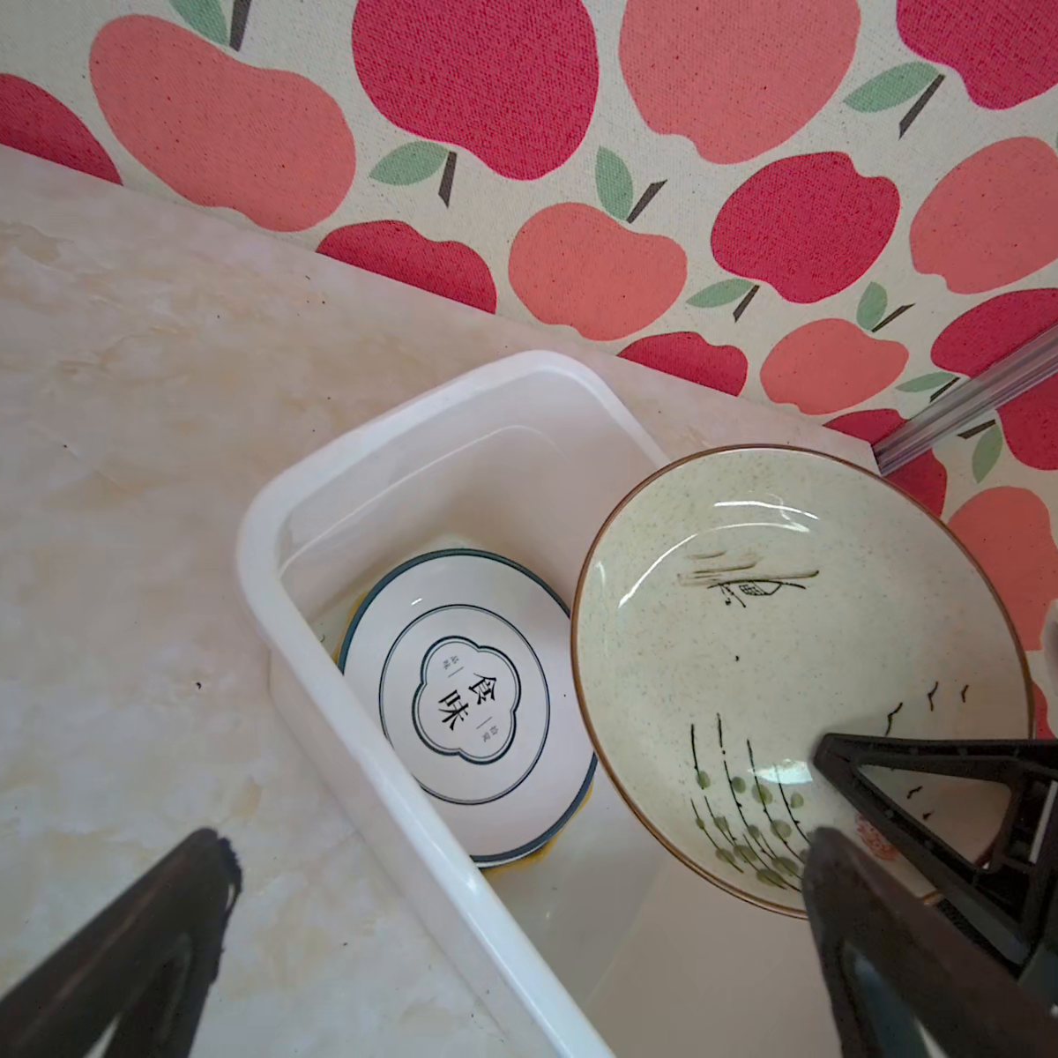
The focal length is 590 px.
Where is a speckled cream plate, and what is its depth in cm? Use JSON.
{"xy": [785, 607], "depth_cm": 26.9}
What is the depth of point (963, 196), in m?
0.56
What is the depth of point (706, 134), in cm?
49.7
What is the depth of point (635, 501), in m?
0.27
